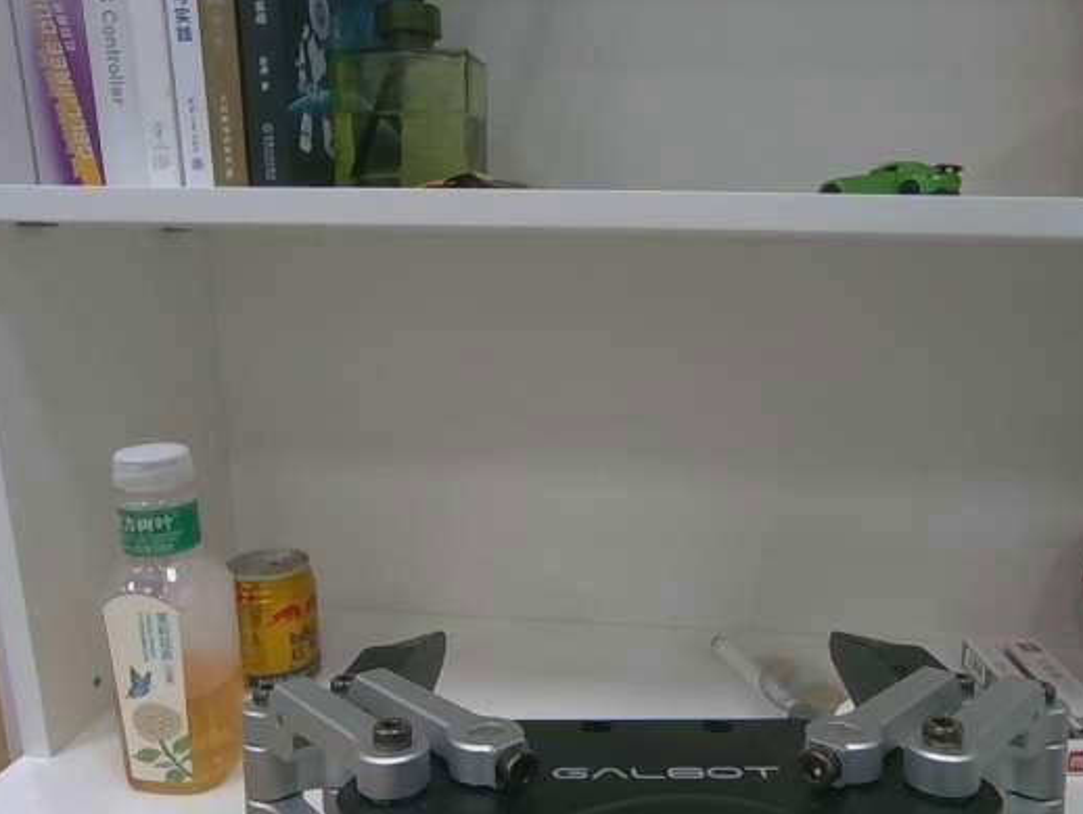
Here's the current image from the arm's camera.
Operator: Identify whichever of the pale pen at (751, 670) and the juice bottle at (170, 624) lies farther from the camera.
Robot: pale pen
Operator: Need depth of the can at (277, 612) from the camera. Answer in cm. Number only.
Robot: 58.6
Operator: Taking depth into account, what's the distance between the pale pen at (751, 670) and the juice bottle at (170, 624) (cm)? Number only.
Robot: 39.5
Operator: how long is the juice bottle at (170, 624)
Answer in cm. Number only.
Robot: 20.7
